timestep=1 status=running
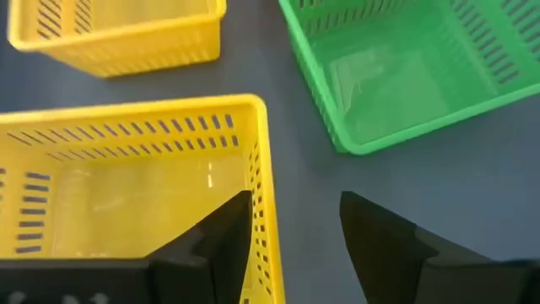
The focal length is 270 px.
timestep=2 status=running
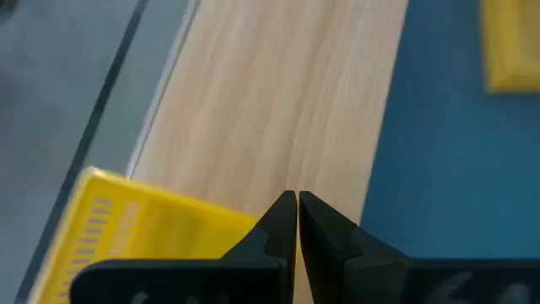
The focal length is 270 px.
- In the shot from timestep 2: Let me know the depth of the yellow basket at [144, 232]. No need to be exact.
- Around 207mm.
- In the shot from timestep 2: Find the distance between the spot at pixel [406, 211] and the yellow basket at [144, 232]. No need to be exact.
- Looks like 214mm.
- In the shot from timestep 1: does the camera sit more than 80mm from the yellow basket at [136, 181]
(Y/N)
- Y.
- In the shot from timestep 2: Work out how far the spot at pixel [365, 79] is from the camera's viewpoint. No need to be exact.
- Maybe 228mm.
